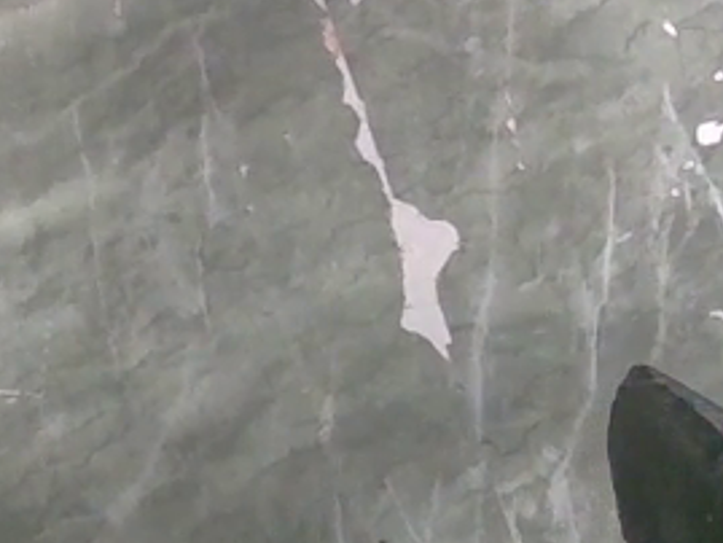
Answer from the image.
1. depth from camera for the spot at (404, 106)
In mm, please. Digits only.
287
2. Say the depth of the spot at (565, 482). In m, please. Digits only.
0.281
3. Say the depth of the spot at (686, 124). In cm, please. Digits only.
29.6
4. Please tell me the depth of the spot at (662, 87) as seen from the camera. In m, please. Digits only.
0.296
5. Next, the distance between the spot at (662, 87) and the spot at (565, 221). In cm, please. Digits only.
4.4
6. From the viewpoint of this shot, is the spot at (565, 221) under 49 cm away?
yes
